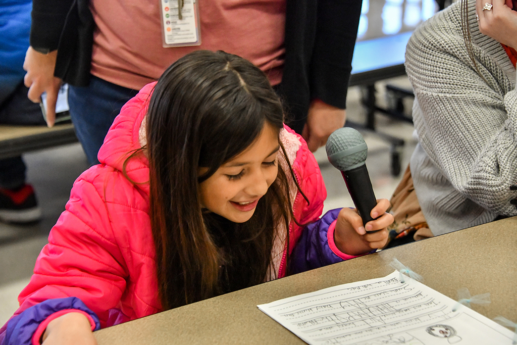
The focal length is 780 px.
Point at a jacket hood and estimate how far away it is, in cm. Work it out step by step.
Pixel: (128, 136)
Edges: (120, 170), (146, 85)
Span in the image = √((146 − 120)² + (170 − 85)²) = 89 px
Physical span ≈ 12.2 cm
Depth = focal length × physical span ÷ span in the image = 780 × 12.2 ÷ 89 = 106.9 cm
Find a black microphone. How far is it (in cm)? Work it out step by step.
Pixel: (353, 167)
Edges: (340, 128), (373, 232)
Span in the image = √((373 − 340)² + (232 − 128)²) = 109 px
Physical span ≈ 13.5 cm
Depth = focal length × physical span ÷ span in the image = 780 × 13.5 ÷ 109 = 96.6 cm
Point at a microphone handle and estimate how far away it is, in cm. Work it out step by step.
Pixel: (361, 191)
Edges: (354, 168), (372, 232)
Span in the image = √((372 − 354)² + (232 − 168)²) = 66 px
Physical span ≈ 8.3 cm
Depth = focal length × physical span ÷ span in the image = 780 × 8.3 ÷ 66 = 98.1 cm
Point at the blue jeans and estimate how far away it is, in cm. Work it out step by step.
Pixel: (96, 111)
Edges: (88, 160), (105, 81)
Span in the image = √((105 − 88)² + (160 − 81)²) = 81 px
Physical span ≈ 13.7 cm
Depth = focal length × physical span ÷ span in the image = 780 × 13.7 ÷ 81 = 131.9 cm
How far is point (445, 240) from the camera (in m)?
1.048
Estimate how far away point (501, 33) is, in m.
1.191
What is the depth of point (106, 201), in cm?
102.3
